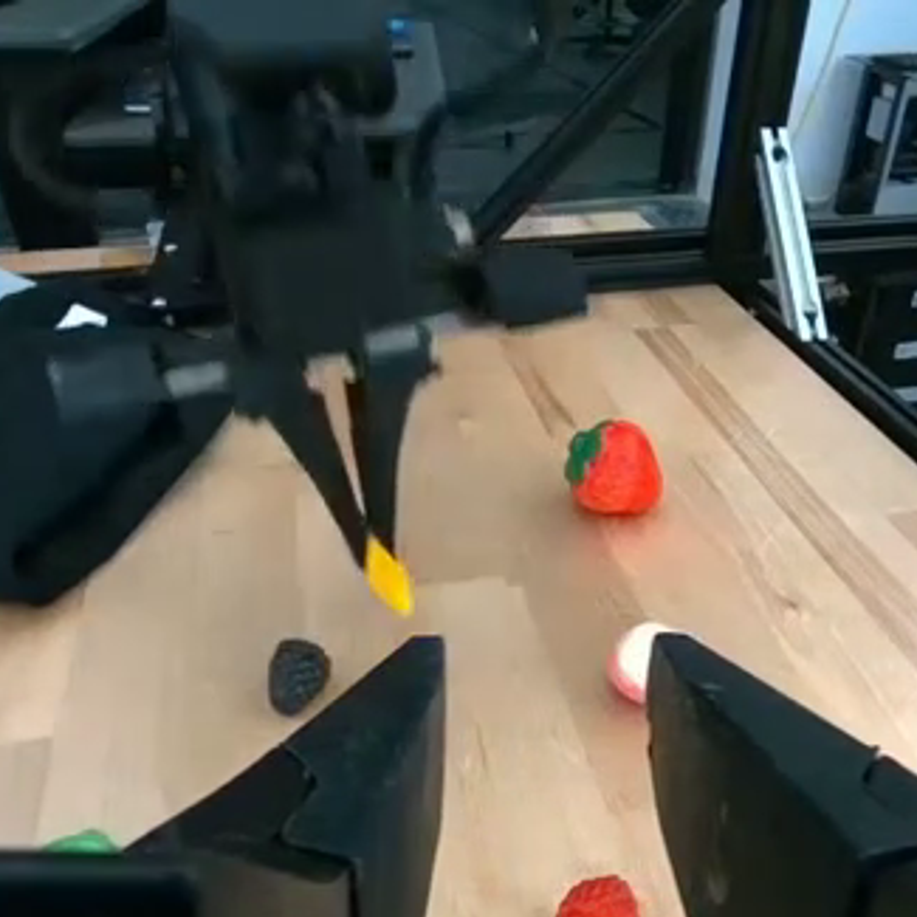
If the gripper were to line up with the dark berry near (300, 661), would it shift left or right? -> Left.
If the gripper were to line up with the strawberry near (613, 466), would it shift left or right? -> Right.
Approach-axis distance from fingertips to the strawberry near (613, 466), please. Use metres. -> 0.310 metres.
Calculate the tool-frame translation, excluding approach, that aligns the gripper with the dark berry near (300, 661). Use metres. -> Left: 0.073 metres, down: 0.111 metres.
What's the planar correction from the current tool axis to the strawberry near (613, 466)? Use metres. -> Right: 0.056 metres, down: 0.068 metres.
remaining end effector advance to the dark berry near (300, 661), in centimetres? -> 20.4 centimetres.
